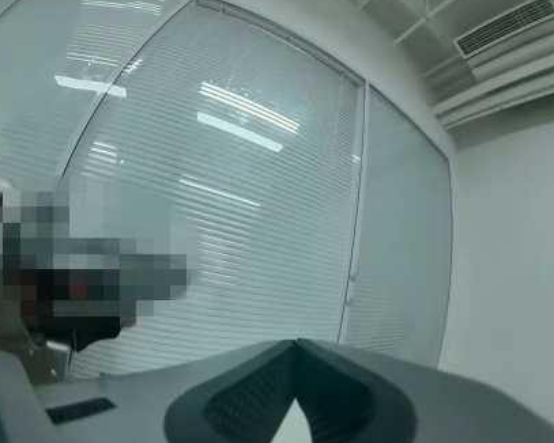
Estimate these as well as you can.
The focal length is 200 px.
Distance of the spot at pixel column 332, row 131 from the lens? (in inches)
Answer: About 37.1 inches.
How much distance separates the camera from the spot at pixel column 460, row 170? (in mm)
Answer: About 1496 millimeters.
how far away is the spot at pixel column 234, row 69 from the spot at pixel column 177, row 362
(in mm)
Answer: About 1103 millimeters.
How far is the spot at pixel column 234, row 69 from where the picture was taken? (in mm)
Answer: About 778 millimeters.
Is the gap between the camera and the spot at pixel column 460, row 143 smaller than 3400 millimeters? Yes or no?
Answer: Yes.
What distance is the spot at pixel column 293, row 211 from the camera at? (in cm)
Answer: About 77.3 centimeters.
